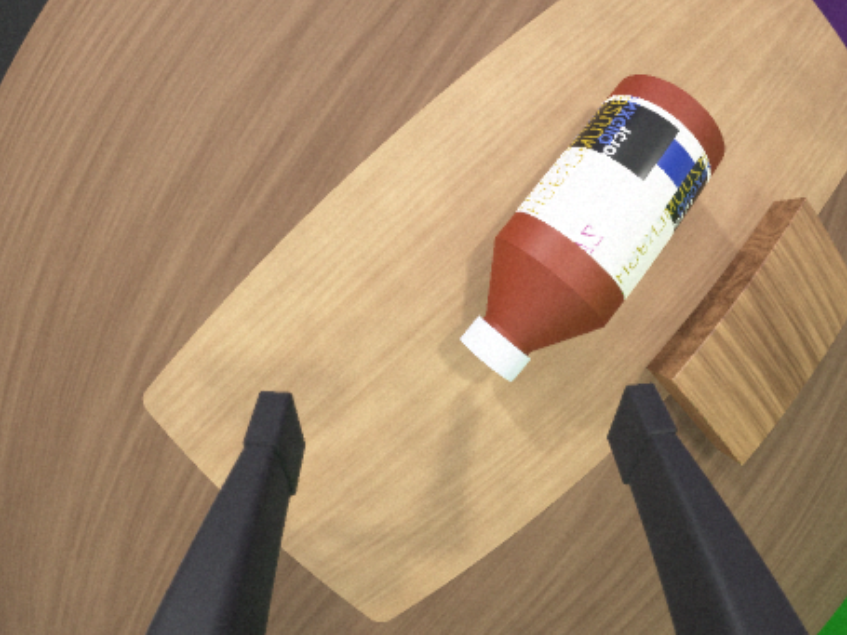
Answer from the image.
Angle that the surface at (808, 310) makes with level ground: 0°
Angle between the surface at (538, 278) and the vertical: 51°
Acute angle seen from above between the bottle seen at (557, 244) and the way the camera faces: 39°
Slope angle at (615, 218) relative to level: 4°
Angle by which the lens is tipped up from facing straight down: 7°
